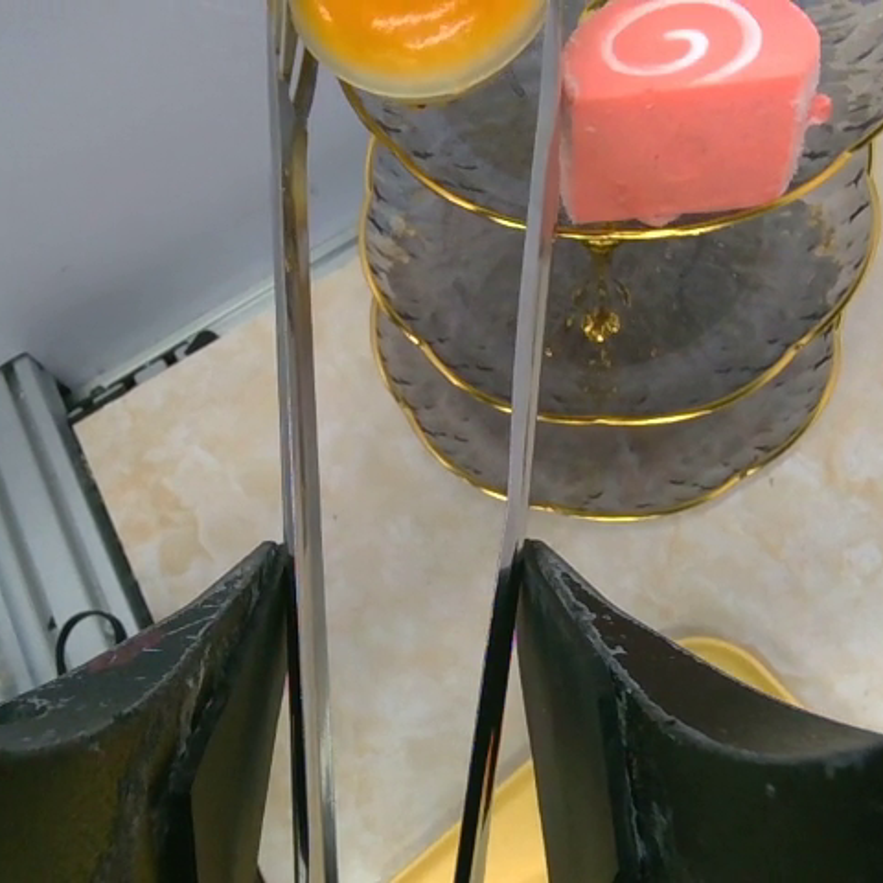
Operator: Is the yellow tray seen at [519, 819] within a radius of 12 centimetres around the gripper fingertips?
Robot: nope
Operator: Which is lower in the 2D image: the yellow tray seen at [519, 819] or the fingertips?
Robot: the yellow tray seen at [519, 819]
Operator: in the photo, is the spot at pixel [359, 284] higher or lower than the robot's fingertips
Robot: higher
